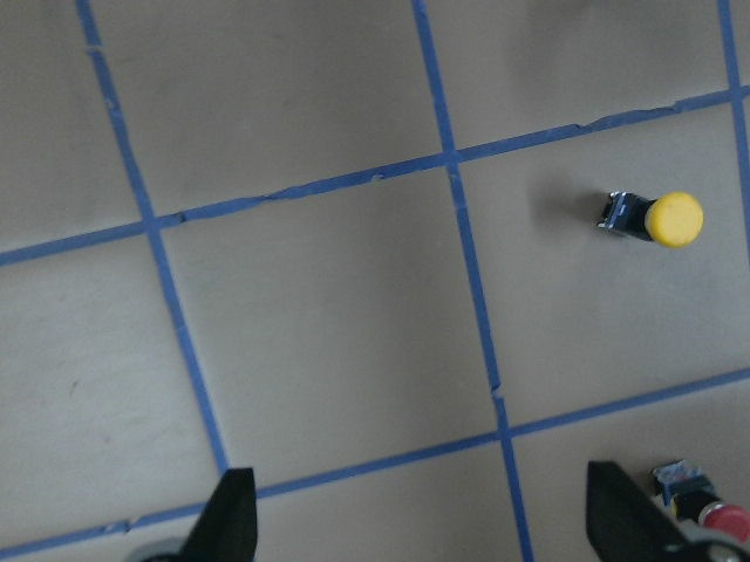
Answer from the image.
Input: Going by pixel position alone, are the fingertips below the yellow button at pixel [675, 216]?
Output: yes
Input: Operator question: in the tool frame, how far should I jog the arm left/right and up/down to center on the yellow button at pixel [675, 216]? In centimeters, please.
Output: 18.9 centimeters right, 7.8 centimeters up
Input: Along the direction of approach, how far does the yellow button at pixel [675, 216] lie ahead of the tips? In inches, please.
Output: 8.6 inches
